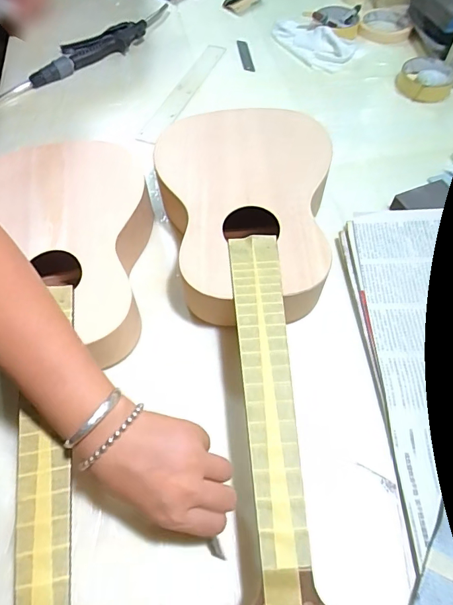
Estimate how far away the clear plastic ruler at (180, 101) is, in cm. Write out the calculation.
Edge pixels: (220, 47), (143, 143)
True span ≈ 18.9 cm
Apparent span = √((220 - 143)² + (143 - 47)²) = 123 px
Focal length ≈ 430 px
Depth = focal length × true span / apparent span = 430 × 18.9 / 123 = 66.1 cm
